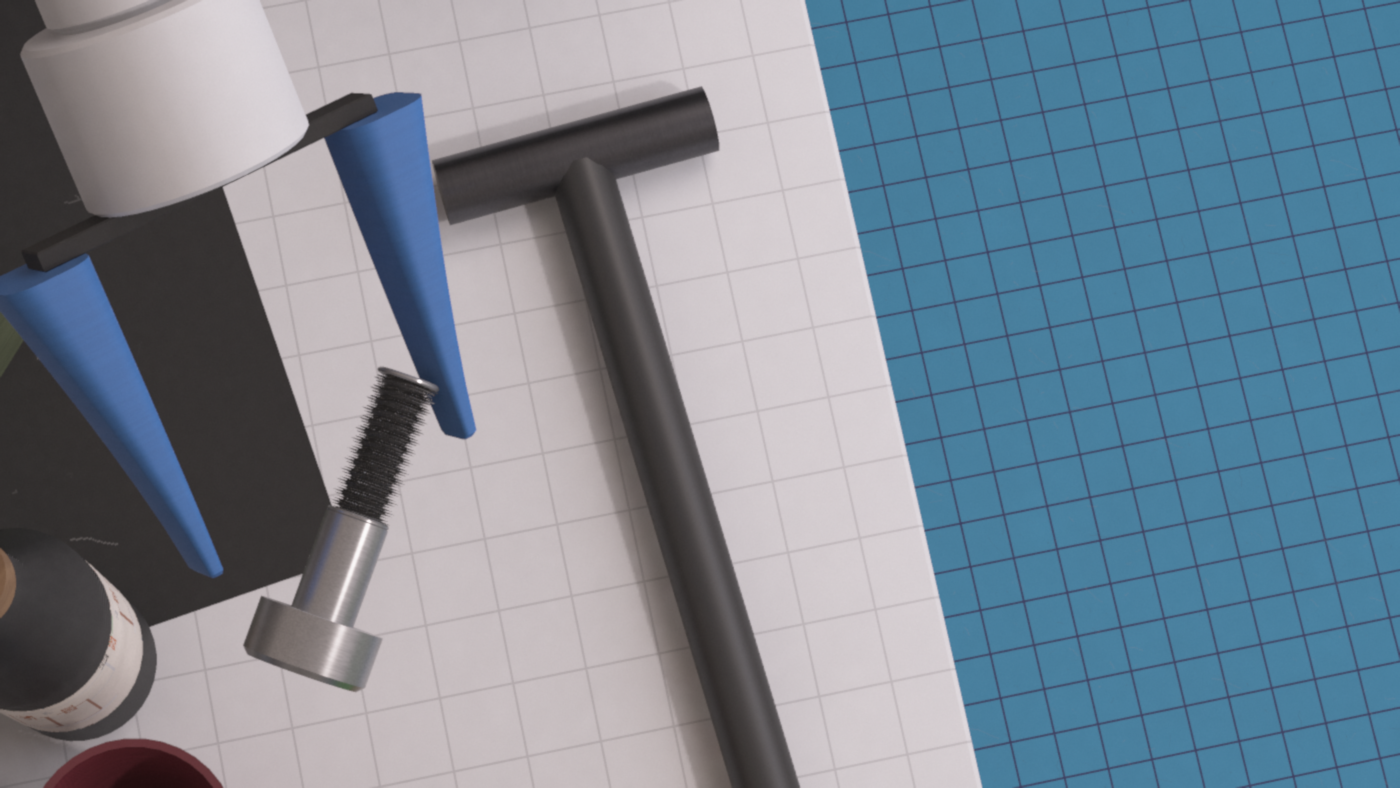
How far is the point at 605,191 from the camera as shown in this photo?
1.173m

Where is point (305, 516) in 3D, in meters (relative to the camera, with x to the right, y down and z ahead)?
(-0.152, 0.047, 1.167)

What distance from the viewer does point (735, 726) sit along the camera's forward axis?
1133mm

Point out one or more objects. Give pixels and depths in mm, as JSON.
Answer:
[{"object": "bolt", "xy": [345, 551], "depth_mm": 881}]

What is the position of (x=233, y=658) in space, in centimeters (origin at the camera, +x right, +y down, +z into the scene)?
(-17.8, 10.1, 115.5)

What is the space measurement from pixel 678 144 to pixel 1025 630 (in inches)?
36.33

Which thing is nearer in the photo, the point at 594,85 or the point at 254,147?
the point at 254,147

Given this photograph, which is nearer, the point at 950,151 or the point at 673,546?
the point at 673,546

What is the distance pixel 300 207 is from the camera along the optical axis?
1.191m

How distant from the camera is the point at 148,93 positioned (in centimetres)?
81.2

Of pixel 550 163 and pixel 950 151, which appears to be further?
pixel 950 151

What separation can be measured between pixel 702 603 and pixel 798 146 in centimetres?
19.3

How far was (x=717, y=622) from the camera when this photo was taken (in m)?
1.139

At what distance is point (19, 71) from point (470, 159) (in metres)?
0.186

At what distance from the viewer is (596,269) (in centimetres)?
116.7

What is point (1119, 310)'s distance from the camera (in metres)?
2.083

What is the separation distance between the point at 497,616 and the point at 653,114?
8.05 inches

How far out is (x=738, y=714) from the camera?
1.133 meters
